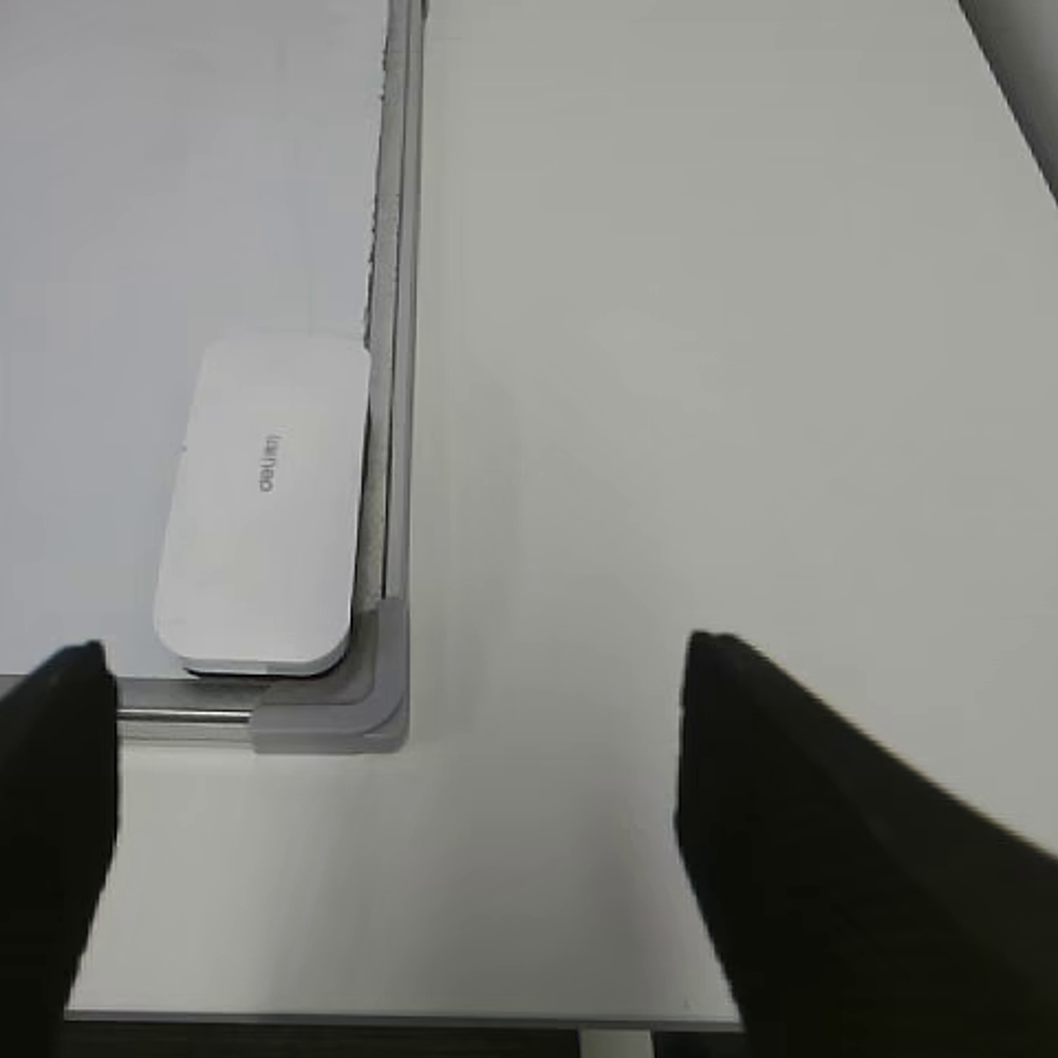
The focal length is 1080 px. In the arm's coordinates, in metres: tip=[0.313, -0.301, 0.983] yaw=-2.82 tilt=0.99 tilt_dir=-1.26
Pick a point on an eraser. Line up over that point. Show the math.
Eraser: pixel (263, 503)
Where the gripper would land: (371, 989)
Error right in the image ≈ -0.036 m
Error up in the image ≈ 0.148 m
Image right, in the arm's axes = (cos(yaw), sin(yaw)) = (cos(-2.82), sin(-2.82)) = (-0.949, -0.316)
Image up, in the arm's axes = (-sin(yaw), cos(yaw)) = (0.316, -0.949)
Move = error right · image right + error up · image up = -0.036 · (-0.949, -0.316) + 0.148 · (0.316, -0.949) = (0.081, -0.129) m
New position = tip + move = (0.313, -0.301) + (0.081, -0.129) = (0.394, -0.430) m
Distance to move = √(0.081² + (-0.129)²) = 0.152 m
Lined up before moving (within 0.02 m)? 0.152 ≥ 0.02, so no
